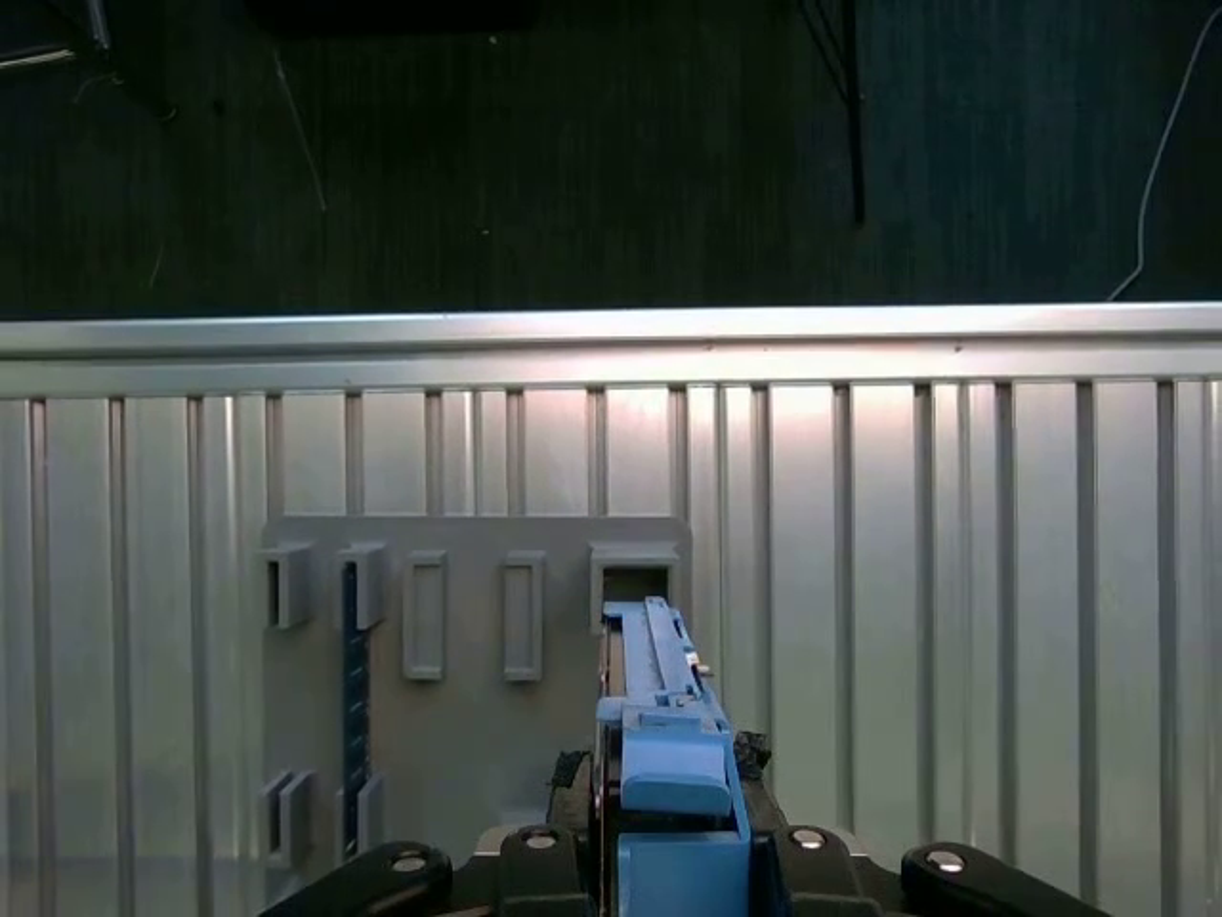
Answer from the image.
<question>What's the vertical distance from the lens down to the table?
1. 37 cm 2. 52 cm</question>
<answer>1.</answer>
